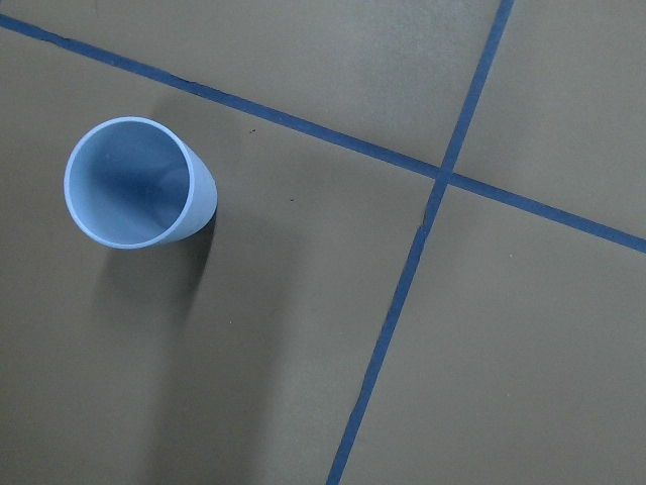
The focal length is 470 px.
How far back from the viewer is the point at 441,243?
0.378m

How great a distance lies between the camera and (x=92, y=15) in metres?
0.385

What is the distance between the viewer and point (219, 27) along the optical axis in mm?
383

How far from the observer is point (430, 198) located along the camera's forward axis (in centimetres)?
37.8

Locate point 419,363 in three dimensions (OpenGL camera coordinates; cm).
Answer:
(7.7, -9.9, -37.8)

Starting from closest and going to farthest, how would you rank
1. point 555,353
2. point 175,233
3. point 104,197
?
point 175,233 < point 104,197 < point 555,353

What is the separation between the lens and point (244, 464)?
0.380 meters

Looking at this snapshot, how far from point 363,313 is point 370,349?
0.029 metres

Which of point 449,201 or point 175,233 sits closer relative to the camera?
point 175,233

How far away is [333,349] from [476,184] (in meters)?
0.177

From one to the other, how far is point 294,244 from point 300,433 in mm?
154

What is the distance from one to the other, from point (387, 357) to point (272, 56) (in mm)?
263

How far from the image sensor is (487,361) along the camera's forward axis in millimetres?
377

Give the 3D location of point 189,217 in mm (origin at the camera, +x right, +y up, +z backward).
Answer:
(-85, 14, -293)

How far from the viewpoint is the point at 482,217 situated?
37.7 centimetres

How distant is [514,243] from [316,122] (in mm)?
187

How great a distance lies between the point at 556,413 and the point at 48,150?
0.467 meters

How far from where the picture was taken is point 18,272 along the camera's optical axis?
384mm

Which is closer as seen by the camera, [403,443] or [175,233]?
[175,233]

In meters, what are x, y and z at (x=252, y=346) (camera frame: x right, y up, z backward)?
(-0.058, -0.086, -0.380)

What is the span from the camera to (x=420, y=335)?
37.8 cm

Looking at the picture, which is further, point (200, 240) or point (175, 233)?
point (200, 240)

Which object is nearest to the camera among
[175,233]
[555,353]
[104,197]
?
[175,233]
